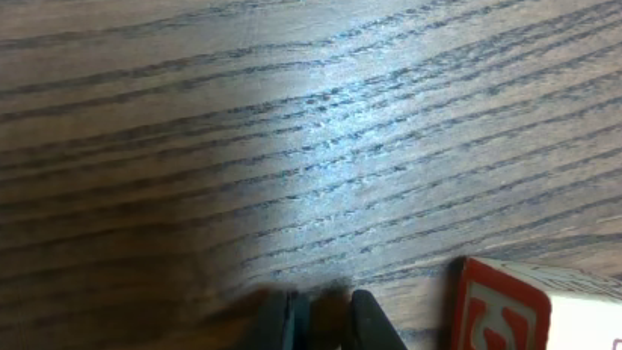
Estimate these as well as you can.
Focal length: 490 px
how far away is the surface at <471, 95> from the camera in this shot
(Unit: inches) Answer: 4.1 in
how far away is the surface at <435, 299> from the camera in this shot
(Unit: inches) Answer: 4.1 in
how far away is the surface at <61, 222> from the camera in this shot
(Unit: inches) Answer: 3.6 in
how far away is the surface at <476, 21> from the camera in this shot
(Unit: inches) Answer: 4.1 in
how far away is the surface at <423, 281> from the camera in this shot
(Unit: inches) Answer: 4.1 in
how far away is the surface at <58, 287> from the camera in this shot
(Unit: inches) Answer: 3.6 in
